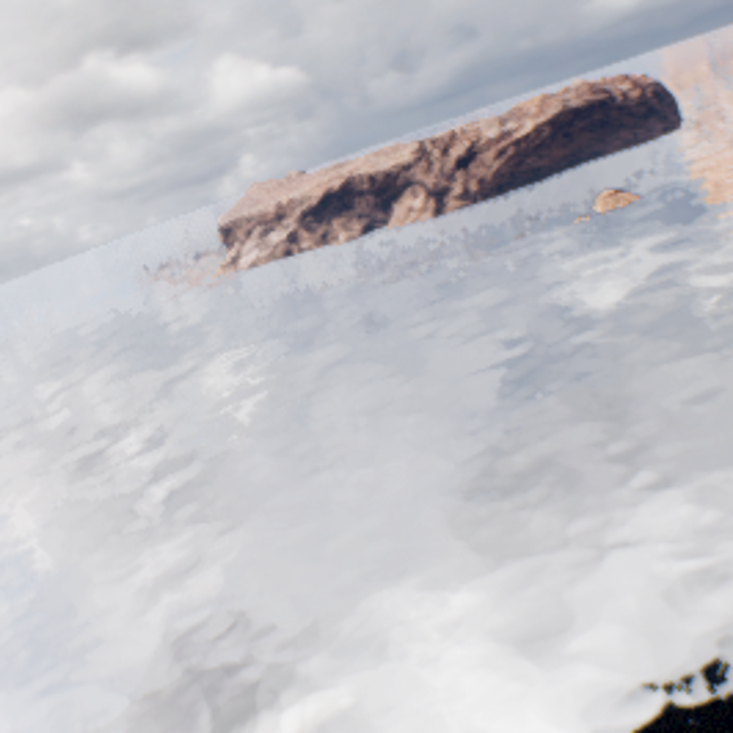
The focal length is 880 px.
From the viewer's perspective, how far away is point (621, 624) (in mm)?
48913

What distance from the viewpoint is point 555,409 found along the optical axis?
75741 mm

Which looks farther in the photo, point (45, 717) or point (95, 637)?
point (95, 637)

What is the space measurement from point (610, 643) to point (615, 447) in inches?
835

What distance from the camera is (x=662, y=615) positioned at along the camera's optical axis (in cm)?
4880

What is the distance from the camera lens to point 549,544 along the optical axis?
57377 millimetres

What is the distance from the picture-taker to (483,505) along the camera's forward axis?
210ft

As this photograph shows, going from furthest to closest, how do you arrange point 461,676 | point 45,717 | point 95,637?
point 95,637
point 45,717
point 461,676

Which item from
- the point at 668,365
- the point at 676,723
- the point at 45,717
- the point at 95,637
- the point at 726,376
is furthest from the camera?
the point at 668,365

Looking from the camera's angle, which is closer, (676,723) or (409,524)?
(676,723)

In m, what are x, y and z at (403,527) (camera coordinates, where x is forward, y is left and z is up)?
(63.98, -1.69, -10.78)

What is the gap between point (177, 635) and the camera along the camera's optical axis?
58230 mm

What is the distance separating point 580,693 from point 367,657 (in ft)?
37.4

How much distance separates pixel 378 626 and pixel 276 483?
83.4ft

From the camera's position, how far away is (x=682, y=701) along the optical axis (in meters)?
43.2

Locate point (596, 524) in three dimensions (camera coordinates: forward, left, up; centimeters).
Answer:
(5809, -1261, -904)

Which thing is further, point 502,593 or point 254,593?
point 254,593

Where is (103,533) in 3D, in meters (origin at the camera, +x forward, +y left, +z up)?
(77.60, 23.97, -14.93)

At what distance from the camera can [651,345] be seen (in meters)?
82.7

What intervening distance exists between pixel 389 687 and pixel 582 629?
394 inches

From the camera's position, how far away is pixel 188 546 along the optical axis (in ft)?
230

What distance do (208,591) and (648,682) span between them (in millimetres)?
29466

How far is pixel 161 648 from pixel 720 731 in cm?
3148
